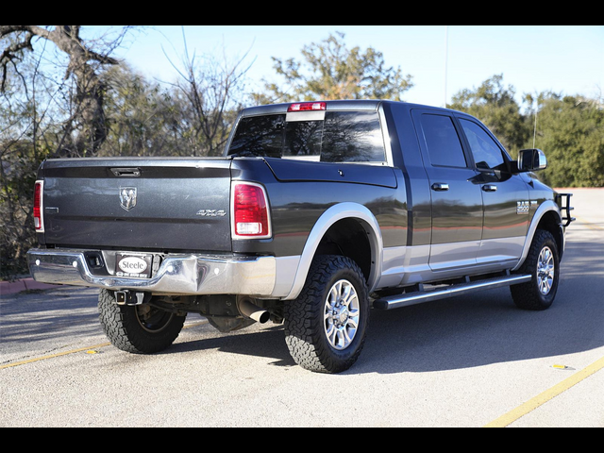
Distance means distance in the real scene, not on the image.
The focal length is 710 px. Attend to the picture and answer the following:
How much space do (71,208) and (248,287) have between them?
5.15ft

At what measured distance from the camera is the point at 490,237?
23.7ft

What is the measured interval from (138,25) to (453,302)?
8111mm

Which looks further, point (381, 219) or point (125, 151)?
point (125, 151)

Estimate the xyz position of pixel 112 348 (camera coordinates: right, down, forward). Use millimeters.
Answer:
(-1656, 1070, 6211)

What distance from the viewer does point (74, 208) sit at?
5238 mm

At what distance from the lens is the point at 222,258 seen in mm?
4652

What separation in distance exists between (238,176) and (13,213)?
23.6ft

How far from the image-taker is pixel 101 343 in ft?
21.1

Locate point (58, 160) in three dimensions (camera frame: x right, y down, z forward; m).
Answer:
(-1.84, -0.49, 5.35)

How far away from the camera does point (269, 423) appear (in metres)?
4.22

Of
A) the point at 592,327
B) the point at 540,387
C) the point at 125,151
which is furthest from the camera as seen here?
the point at 125,151

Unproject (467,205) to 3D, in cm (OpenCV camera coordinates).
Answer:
(159, -20, 680)

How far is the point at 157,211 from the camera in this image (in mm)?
4883

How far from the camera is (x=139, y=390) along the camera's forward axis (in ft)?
16.2

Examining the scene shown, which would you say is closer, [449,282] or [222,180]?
[222,180]

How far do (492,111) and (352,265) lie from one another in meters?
55.2

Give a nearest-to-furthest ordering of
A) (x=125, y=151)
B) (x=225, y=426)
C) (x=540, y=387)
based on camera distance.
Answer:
(x=225, y=426)
(x=540, y=387)
(x=125, y=151)

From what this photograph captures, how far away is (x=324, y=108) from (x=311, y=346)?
2337 millimetres

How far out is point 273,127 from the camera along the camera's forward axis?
6.77m

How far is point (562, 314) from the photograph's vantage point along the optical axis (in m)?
7.86

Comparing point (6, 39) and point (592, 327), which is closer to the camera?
point (592, 327)

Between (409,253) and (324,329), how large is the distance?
1327 mm
